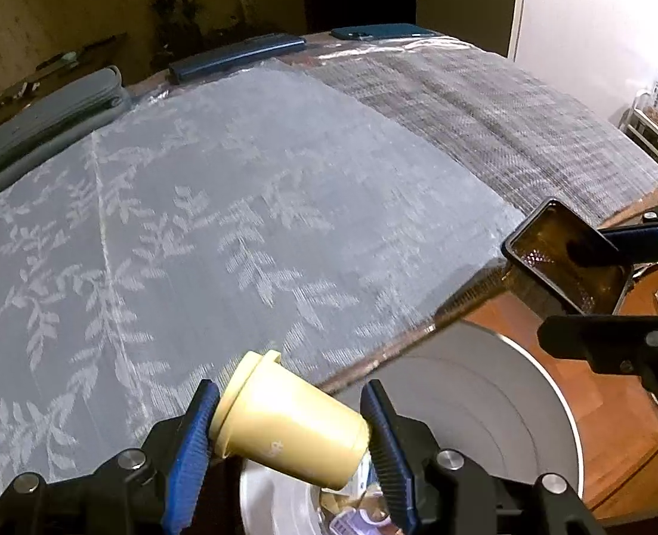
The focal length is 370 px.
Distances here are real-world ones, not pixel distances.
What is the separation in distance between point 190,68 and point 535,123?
0.35 m

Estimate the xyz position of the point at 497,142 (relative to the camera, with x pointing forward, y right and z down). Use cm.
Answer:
(24.5, 12.8, -9.5)

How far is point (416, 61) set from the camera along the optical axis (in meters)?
0.36

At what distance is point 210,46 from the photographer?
1.30 meters

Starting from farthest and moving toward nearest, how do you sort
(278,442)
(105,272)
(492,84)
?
(492,84) > (105,272) > (278,442)

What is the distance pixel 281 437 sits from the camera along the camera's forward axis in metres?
0.09

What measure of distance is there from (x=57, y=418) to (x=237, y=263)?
0.375 ft

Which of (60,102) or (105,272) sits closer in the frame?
(105,272)

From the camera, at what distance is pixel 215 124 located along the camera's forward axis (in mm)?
267

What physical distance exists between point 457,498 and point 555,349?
0.08 m

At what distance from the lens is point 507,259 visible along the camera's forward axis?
0.13m

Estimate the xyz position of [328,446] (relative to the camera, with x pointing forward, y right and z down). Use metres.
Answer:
(0.088, 0.001, 0.046)

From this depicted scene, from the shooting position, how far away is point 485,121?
0.27 metres

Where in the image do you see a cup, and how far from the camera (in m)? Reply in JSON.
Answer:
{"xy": [292, 431], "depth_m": 0.087}

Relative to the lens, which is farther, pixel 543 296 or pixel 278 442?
pixel 543 296

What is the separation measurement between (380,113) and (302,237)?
5.76 inches

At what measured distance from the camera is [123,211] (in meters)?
0.20

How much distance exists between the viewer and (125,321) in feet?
0.50
